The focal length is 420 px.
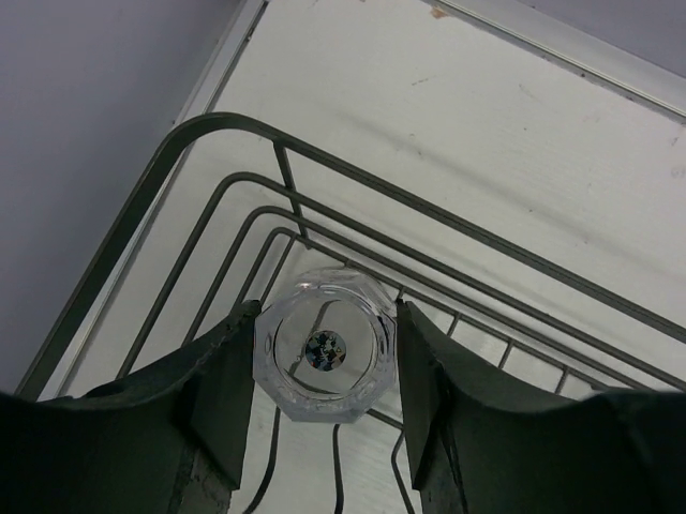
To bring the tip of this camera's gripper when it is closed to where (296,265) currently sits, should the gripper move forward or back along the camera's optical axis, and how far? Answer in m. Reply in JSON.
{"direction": "forward", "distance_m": 0.081}

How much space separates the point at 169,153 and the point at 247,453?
0.562ft

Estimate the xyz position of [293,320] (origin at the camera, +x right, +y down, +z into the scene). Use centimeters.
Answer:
(-1.8, 1.9, 13.0)

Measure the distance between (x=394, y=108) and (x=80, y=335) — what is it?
217mm

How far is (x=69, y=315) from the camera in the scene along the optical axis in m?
0.12

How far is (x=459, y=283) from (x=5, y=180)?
21.6cm

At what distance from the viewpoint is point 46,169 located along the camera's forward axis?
0.623ft

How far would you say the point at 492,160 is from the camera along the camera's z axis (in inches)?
9.16

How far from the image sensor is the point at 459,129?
234 millimetres

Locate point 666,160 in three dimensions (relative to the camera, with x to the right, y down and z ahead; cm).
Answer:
(17.7, -5.6, 23.2)

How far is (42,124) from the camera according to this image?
0.579 ft

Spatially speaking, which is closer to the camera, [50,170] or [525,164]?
[50,170]

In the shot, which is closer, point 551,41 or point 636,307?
point 636,307

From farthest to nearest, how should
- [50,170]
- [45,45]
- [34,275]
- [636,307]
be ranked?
1. [34,275]
2. [50,170]
3. [45,45]
4. [636,307]

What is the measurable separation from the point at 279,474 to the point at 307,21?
0.833ft

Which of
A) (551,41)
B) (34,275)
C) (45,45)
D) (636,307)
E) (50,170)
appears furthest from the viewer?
(551,41)

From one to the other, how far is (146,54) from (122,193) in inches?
3.15

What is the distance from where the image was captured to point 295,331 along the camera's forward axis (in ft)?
0.43

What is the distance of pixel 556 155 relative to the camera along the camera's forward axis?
232 millimetres

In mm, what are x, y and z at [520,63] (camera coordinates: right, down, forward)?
(97, -112, 235)

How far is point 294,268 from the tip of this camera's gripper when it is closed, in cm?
8.6

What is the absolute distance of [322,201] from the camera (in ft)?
0.76

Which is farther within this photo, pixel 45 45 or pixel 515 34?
pixel 515 34

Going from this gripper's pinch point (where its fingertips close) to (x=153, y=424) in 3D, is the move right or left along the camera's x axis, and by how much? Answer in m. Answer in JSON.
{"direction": "left", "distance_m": 0.030}

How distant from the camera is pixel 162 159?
12.1cm

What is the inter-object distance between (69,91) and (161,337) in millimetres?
128

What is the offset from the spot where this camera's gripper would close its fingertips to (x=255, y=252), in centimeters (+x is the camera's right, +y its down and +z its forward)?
(-4.4, -2.9, 8.2)
